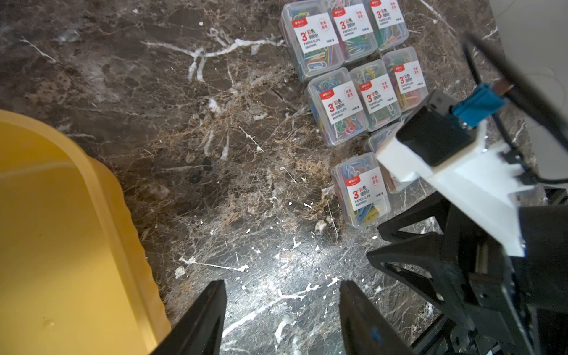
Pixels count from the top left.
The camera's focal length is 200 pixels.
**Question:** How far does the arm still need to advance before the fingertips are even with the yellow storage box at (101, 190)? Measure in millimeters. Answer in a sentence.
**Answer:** The remaining forward travel before the fingers are even with the yellow storage box at (101, 190) is 33 millimeters.

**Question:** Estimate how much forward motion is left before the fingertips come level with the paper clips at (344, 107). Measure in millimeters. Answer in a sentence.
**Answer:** Along where the gripper points, the separation between its tips and the paper clips at (344, 107) is 161 millimeters.

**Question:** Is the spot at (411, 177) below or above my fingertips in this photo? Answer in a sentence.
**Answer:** In the photo, the spot at (411, 177) is above the fingertips.

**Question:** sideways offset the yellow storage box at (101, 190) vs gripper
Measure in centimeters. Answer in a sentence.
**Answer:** Lining my fingers up with the yellow storage box at (101, 190) takes a sideways move of 10 centimeters left.

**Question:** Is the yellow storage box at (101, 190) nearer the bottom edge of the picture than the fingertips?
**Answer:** No.

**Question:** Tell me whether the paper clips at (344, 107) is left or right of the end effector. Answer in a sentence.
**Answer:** To center on the paper clips at (344, 107), the arm must translate right.

